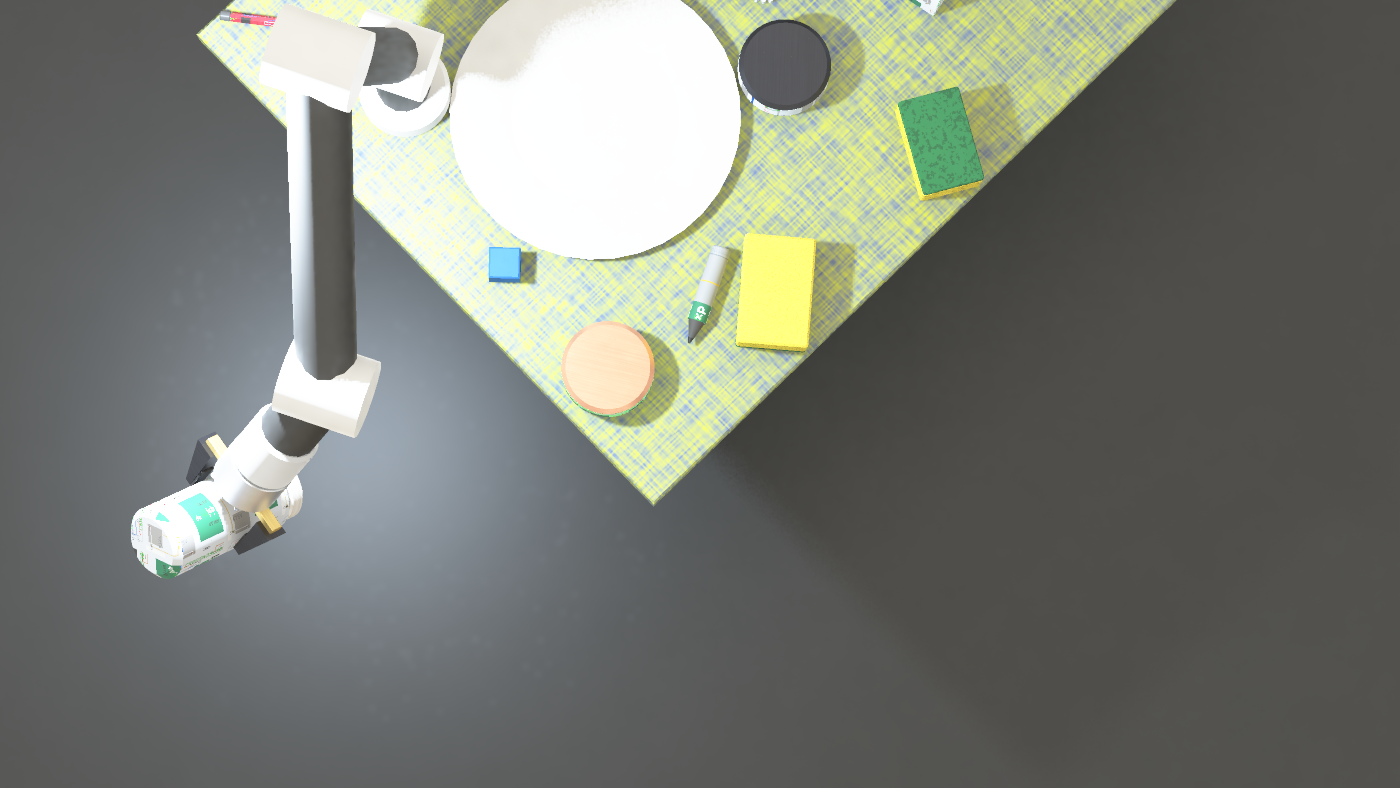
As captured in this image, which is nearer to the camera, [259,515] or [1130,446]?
[259,515]

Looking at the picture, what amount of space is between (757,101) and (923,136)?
0.155 meters

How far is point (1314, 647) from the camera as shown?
12.206ft

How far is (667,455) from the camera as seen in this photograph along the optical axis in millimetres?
3099

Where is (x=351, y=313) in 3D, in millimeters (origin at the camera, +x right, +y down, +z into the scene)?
(-272, -63, 2641)

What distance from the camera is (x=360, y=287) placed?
373.5 centimetres

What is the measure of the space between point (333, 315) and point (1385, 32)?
1.612 m

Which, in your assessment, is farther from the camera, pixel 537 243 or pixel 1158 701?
pixel 1158 701

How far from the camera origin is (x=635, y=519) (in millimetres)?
3715

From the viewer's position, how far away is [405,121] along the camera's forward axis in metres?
3.090

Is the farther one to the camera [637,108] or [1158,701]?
[1158,701]

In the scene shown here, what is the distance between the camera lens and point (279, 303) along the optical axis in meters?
3.731

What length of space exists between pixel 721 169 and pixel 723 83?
0.264 feet

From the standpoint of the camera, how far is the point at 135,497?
370.3 cm

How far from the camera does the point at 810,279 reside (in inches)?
121.30

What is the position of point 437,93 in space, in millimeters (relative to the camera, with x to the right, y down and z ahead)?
(-240, -274, 3094)

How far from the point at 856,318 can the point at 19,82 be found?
0.962m
